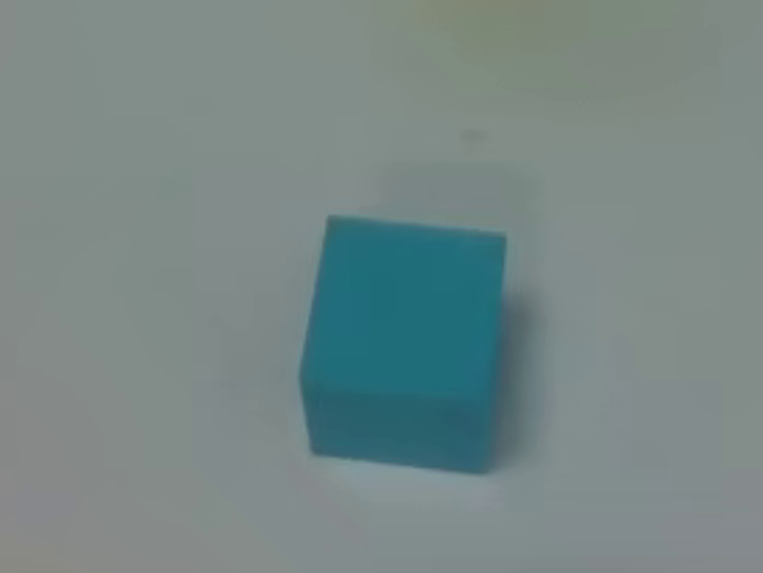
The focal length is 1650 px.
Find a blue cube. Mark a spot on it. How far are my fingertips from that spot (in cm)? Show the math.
Where the fingertips would meet: pixel (427, 508), depth ≈ 12.0 cm
Blue cube: pixel (403, 340), depth ≈ 34.1 cm
Ahead = object depth - fingertip depth = 34.1 - 12.0 = 22.1 cm
Right of the fingertips ≈ 0.4 cm
Down from the fingertips ≈ 2.2 cm
Distance = sqrt(ahead^2 + right^2 + down^2) = sqrt(22.1^2 + 0.4^2 + 2.2^2) = 22.2 cm
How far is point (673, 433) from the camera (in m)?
0.368
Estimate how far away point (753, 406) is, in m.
0.371
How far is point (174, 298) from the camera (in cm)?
39.1
